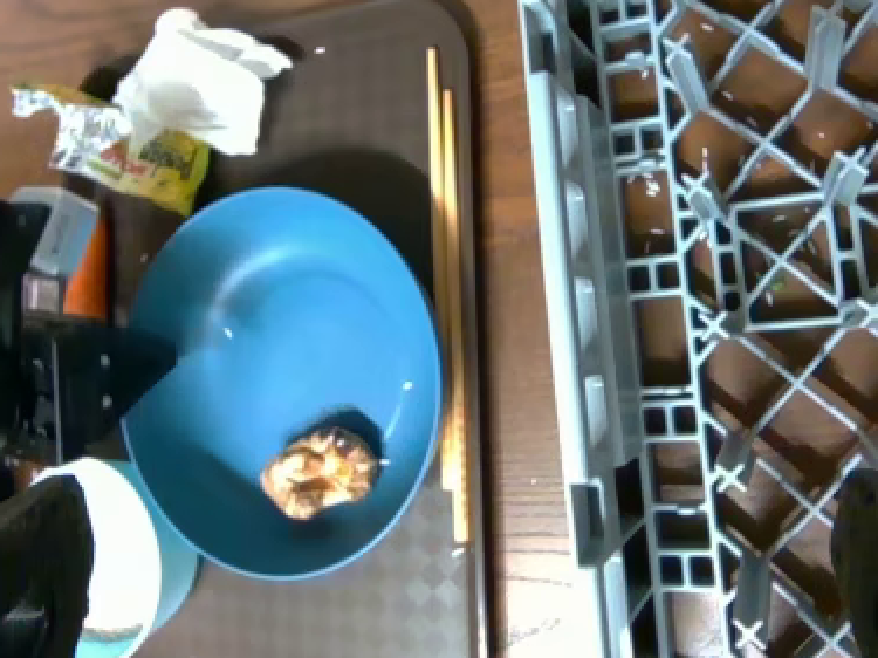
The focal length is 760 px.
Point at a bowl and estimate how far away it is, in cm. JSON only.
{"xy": [279, 293], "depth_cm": 44.9}
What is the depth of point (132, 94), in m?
0.48
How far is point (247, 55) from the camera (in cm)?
44.6
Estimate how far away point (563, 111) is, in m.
0.31
